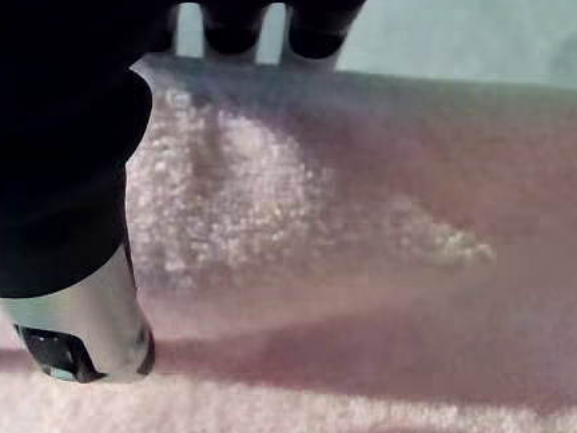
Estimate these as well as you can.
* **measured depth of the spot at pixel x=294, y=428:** 6 inches
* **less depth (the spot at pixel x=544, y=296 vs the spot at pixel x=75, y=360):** the spot at pixel x=75, y=360
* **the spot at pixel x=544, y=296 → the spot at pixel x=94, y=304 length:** 7 inches
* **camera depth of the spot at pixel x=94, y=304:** 3 inches
